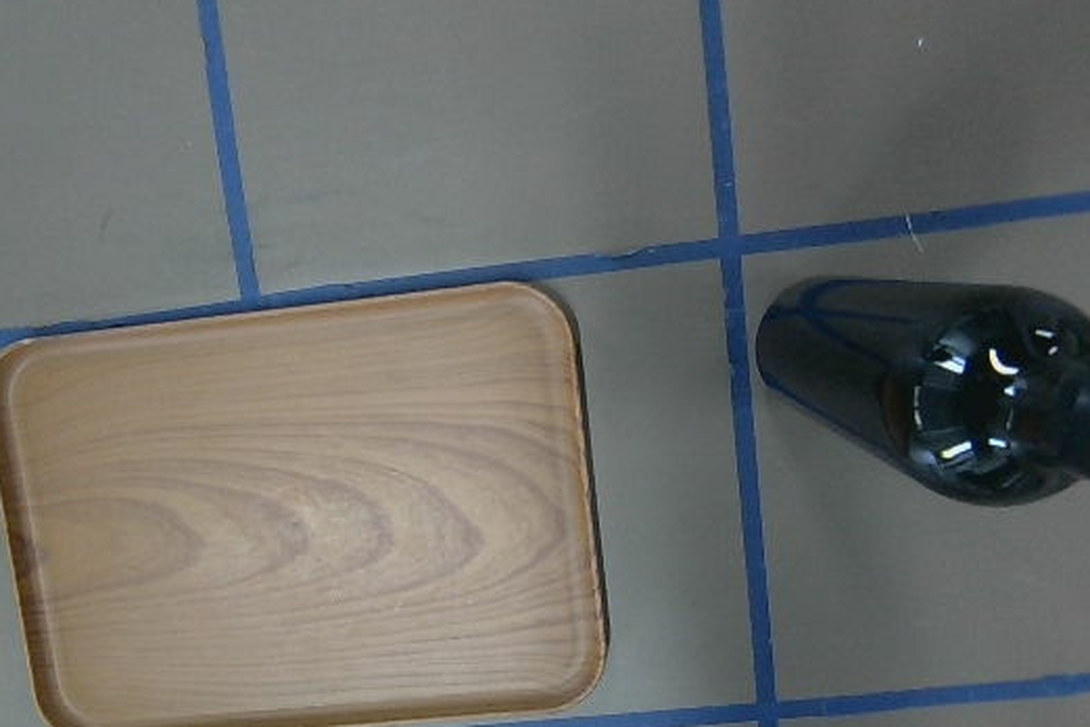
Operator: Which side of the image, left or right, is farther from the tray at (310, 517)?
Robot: Right.
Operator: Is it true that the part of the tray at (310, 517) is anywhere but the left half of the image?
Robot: No.
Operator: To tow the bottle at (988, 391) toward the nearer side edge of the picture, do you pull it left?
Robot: No.
